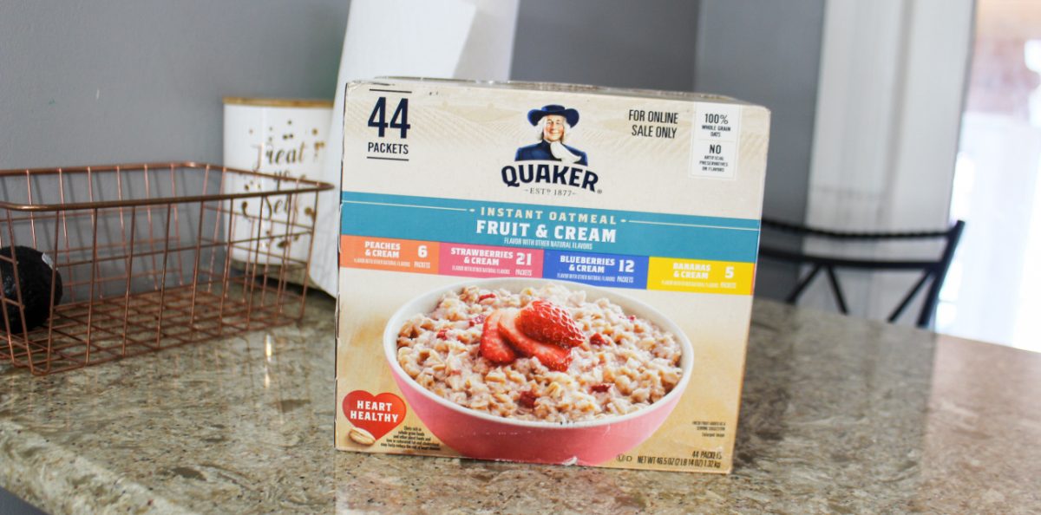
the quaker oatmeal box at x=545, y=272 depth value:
745 millimetres
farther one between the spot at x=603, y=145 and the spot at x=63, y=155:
the spot at x=63, y=155
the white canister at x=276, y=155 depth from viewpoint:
1137 millimetres
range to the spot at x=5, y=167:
982 millimetres
